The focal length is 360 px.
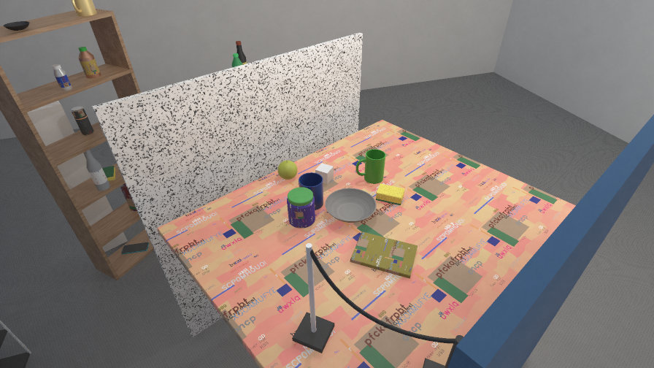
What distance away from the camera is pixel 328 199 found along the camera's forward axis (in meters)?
1.229

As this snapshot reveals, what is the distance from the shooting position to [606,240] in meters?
2.273

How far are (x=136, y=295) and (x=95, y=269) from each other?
0.368m

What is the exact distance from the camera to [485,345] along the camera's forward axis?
237 millimetres

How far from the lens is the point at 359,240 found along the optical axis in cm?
110.3

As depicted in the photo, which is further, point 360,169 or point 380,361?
point 360,169

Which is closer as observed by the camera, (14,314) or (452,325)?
(452,325)

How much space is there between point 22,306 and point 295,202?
1846mm

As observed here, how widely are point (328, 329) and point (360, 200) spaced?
1.629 feet

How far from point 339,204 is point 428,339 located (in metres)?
0.615

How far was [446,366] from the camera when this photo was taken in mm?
719

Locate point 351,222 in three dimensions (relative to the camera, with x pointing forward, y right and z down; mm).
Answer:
(1144, 77, 121)

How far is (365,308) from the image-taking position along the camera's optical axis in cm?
93.1

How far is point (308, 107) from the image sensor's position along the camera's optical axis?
5.312 ft

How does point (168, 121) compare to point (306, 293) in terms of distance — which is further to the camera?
point (168, 121)

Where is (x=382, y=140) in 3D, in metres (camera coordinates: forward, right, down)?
(1.600, 0.243, -0.192)

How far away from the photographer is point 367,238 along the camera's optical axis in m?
1.110
